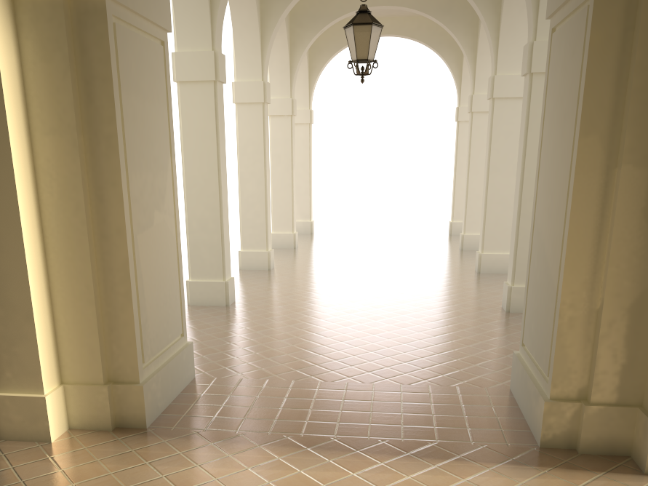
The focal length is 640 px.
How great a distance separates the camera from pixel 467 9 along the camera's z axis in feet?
56.8

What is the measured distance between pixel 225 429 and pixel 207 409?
56 centimetres

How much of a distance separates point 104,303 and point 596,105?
14.0 feet

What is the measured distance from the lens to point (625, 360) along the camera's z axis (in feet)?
16.6

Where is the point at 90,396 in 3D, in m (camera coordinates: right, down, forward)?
(-2.11, 1.37, 5.57)

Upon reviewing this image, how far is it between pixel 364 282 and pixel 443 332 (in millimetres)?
4052

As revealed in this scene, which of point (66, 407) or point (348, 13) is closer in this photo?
point (66, 407)

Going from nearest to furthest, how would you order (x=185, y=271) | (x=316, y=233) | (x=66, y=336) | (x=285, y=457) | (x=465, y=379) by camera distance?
(x=285, y=457) → (x=66, y=336) → (x=465, y=379) → (x=185, y=271) → (x=316, y=233)

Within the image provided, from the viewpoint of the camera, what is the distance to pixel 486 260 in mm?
14088

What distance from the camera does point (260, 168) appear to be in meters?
14.4

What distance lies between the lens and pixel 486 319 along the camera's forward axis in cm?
990

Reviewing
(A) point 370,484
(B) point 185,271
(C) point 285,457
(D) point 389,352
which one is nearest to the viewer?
(A) point 370,484

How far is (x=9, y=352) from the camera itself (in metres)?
5.31

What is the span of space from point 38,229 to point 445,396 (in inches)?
165

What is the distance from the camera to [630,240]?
496 cm

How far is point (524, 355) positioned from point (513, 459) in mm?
1562

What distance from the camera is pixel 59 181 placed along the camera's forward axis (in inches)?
212

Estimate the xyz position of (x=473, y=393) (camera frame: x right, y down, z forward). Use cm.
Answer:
(158, 157, 657)

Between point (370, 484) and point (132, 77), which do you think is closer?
point (370, 484)

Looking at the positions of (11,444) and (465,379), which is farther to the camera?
(465,379)

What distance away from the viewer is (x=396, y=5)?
17.5m

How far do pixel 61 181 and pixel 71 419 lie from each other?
6.95 ft

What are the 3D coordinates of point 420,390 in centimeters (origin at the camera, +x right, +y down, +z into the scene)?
(103, 156, 668)
